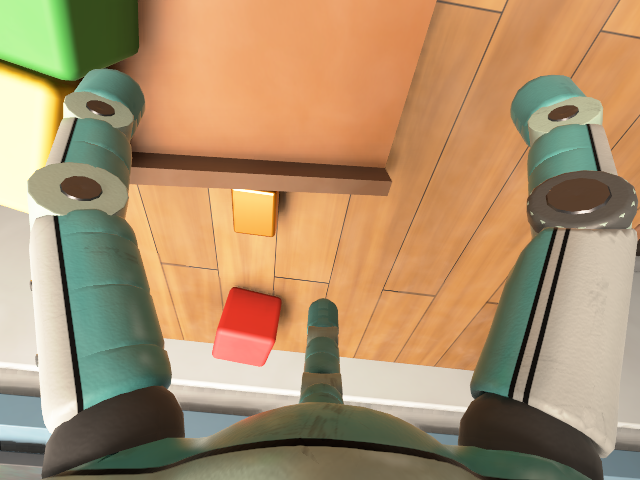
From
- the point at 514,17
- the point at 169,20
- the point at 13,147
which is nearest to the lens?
the point at 13,147

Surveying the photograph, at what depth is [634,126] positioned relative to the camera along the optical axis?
28.4 cm

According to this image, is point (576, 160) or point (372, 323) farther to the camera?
point (372, 323)

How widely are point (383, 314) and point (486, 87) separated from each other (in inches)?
13.43

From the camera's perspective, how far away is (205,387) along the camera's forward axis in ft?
2.478

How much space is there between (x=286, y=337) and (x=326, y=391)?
44.3 cm

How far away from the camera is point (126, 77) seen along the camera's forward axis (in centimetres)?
10.1

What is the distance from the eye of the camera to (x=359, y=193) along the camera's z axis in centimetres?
28.6

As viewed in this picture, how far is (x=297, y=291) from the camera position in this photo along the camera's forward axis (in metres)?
0.463

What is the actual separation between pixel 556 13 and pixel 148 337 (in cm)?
33.3

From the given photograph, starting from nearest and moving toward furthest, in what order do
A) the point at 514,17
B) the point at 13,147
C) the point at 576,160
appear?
the point at 576,160 < the point at 13,147 < the point at 514,17

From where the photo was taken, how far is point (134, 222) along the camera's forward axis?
0.384m

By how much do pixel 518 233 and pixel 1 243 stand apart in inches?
54.69

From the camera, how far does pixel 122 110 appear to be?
91mm

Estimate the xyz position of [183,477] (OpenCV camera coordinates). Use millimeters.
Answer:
(-13, 23, 29)

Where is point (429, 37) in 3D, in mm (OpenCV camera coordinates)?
(87, -161, 245)

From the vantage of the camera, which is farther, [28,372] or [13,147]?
[28,372]

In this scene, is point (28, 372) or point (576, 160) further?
point (28, 372)

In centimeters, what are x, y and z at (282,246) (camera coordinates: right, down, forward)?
(-4.9, 0.9, 40.2)

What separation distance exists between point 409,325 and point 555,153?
18.61 inches

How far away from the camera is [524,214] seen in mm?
354

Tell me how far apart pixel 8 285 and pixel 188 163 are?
1.004 m

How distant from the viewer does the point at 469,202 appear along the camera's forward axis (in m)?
0.346
